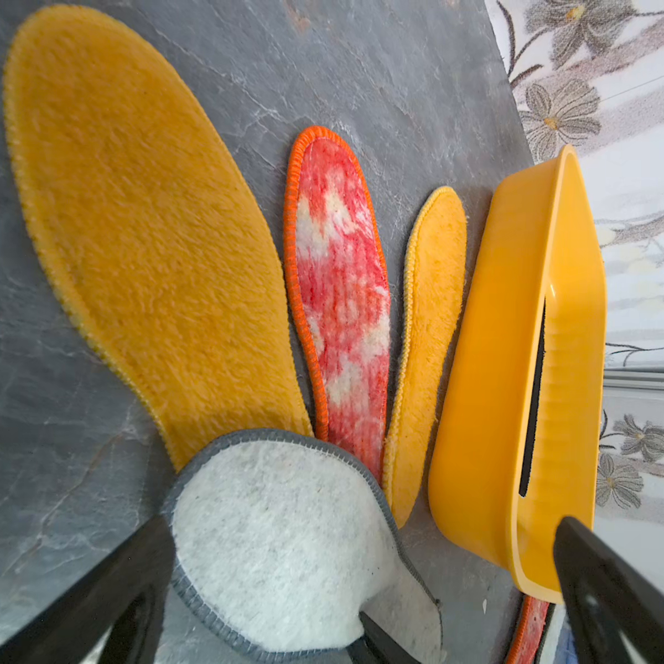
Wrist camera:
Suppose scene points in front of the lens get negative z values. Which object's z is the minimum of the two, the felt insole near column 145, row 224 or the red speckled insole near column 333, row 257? the red speckled insole
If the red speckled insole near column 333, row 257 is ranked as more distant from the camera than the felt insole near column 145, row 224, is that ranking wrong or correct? correct
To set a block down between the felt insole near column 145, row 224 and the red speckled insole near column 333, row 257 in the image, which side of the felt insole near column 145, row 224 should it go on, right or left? right
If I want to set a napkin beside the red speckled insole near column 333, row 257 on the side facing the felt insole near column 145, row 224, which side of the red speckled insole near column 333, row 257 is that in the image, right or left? left
